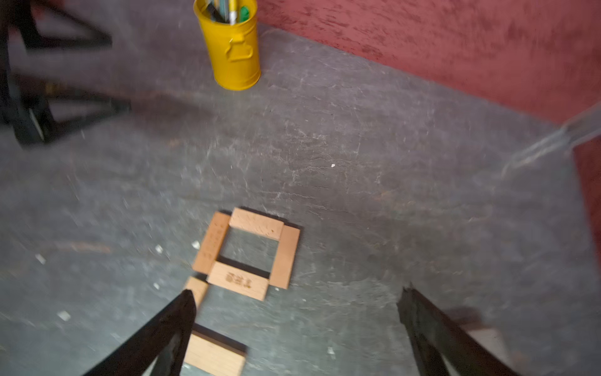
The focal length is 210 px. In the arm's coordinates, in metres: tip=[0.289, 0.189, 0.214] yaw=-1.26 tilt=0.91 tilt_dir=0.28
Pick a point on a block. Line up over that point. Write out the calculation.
Block: at (291, 234)
Going straight down, the gripper lands at: (291, 297)
Gap right in the picture ≈ -0.002 m
Gap up in the picture ≈ 0.075 m
Picture right, in the arm's axes = (cos(yaw), sin(yaw)) = (cos(-1.26), sin(-1.26)) = (0.306, -0.952)
Picture up, in the arm's axes = (-sin(yaw), cos(yaw)) = (0.952, 0.306)
Move = gap right * picture right + gap up * picture up = -0.002 * (0.306, -0.952) + 0.075 * (0.952, 0.306) = (0.071, 0.025) m
New position = tip + move = (0.289, 0.189) + (0.071, 0.025) = (0.360, 0.214) m
Distance to move = sqrt(0.071^2 + 0.025^2) = 0.075 m
Lined up before the move (within 0.02 m)? 0.075 >= 0.02, so no
